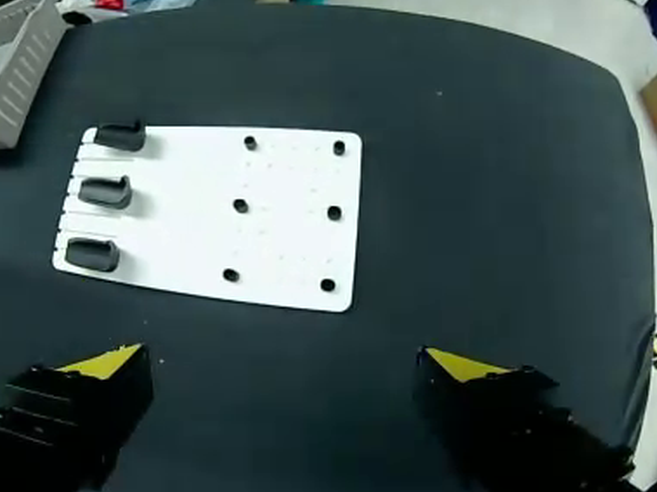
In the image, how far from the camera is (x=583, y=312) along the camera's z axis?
11.94 inches

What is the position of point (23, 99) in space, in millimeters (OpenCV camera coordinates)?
(-396, -188, 326)

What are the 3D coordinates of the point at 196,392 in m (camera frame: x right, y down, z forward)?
(-0.112, 0.131, 0.288)

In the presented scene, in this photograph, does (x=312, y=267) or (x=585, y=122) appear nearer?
(x=312, y=267)

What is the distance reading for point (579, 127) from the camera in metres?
0.341

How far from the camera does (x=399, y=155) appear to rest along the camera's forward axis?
0.330 m

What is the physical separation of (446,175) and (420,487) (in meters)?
0.290

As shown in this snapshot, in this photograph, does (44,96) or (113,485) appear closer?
(113,485)

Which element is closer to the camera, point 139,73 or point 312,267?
point 312,267

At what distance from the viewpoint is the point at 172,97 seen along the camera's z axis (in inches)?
13.46

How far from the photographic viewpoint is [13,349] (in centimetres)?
28.6

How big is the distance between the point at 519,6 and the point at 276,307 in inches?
72.38

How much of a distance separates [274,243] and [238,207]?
0.044m

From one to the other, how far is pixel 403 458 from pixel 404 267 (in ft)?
0.562

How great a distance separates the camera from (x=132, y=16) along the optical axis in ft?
1.216

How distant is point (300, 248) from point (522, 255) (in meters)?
0.209

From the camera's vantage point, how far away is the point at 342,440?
11.16 inches

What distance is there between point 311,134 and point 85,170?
0.787ft

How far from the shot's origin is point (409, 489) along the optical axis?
0.274 metres

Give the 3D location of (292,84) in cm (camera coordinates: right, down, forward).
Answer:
(-3.4, -16.4, 34.4)

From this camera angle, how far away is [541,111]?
343mm
